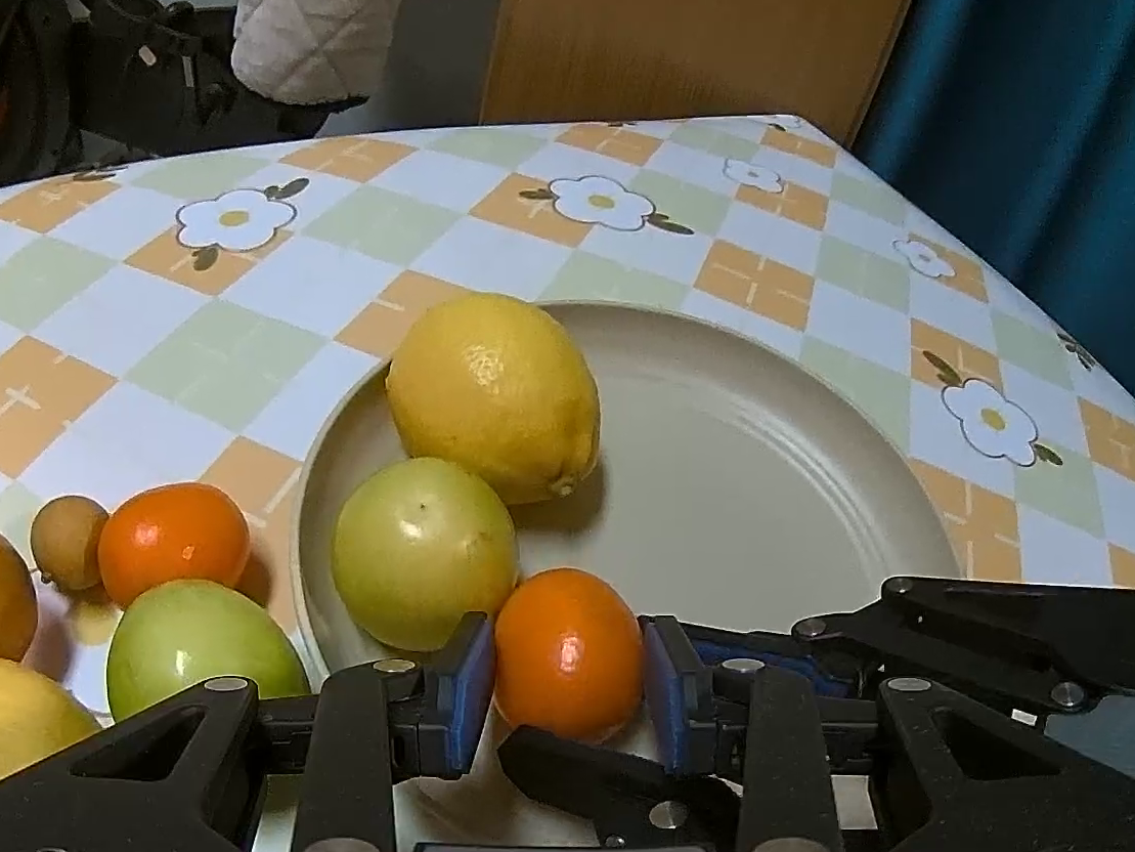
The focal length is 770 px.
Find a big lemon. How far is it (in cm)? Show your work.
Position in the image: (489, 385)
Endpoints: (402, 344), (598, 443)
Apparent size = √((598 - 402)² + (443 - 344)²) = 220 px
Actual size ≈ 5.9 cm
Distance from the camera = focal length × actual size / apparent size = 770 × 5.9 / 220 = 20.6 cm
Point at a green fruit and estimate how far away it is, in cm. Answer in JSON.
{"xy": [182, 635], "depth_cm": 14.0}
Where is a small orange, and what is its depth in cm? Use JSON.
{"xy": [171, 534], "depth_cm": 16.6}
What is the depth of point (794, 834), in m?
0.063
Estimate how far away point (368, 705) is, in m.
0.098
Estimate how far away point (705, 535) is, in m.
0.233
